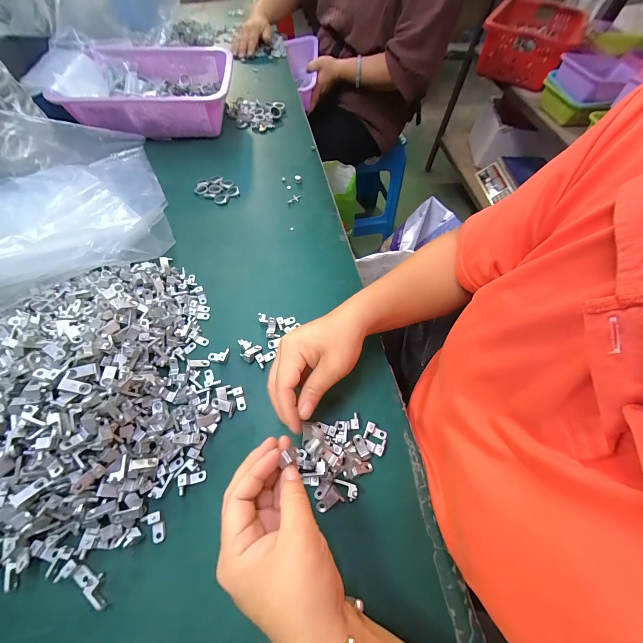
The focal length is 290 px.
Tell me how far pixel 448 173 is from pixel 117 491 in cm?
167.2

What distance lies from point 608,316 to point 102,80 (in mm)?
842

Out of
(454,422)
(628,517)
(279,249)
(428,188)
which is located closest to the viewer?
(628,517)

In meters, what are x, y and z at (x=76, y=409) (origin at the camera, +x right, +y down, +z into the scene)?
(-0.213, 0.076, 0.251)

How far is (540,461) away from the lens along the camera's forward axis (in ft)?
0.603

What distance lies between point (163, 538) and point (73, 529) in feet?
0.244

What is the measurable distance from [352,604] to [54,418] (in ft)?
0.898

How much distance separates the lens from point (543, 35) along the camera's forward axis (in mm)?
830

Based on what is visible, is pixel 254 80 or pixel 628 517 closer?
pixel 628 517

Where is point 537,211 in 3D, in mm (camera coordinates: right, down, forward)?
(155, -80, 207)

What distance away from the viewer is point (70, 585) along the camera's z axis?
240mm

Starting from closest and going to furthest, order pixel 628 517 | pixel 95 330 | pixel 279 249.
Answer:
1. pixel 628 517
2. pixel 95 330
3. pixel 279 249

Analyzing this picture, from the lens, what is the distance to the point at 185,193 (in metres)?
0.482

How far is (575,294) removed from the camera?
17.5 cm

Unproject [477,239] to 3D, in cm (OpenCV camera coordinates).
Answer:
(15.1, -8.1, 28.1)

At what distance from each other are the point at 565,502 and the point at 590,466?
2.5 centimetres

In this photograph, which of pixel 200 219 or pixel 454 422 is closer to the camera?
pixel 454 422

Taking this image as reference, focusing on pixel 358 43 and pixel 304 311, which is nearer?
pixel 304 311

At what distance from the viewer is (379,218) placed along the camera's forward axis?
3.901 feet

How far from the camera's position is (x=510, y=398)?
0.209 meters

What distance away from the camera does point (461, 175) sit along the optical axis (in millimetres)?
1386

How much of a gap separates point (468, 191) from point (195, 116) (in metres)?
1.313

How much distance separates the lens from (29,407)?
243mm
